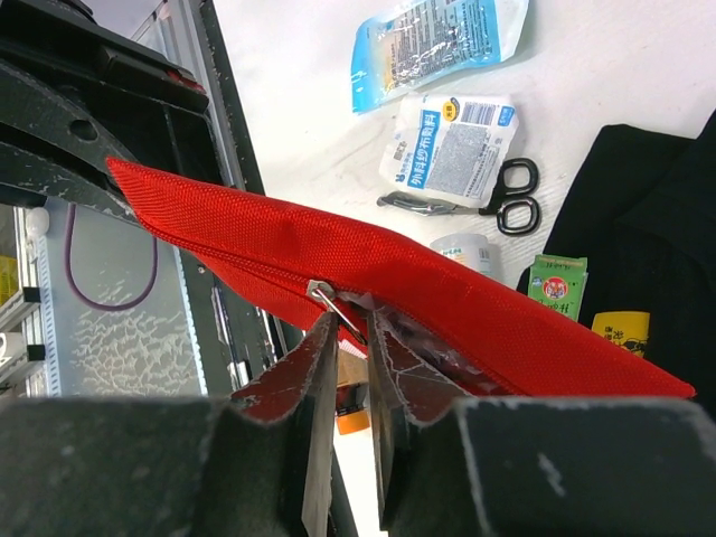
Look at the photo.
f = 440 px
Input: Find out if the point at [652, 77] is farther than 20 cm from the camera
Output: Yep.
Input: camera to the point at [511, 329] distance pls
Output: 13.5 cm.
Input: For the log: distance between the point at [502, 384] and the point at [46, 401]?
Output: 13.5 cm.
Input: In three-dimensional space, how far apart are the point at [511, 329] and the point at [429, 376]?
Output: 5.7 cm.
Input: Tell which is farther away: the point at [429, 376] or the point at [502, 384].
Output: The point at [502, 384].
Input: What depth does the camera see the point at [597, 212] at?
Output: 29.9 cm.
